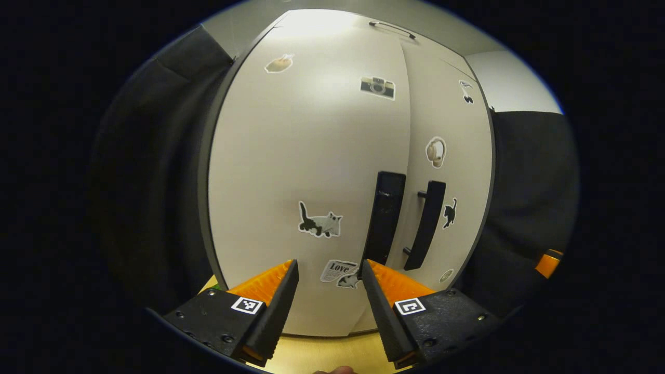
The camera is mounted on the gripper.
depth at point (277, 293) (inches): 3.3
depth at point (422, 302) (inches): 2.4
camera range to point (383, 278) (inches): 4.2
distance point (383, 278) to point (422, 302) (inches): 1.9
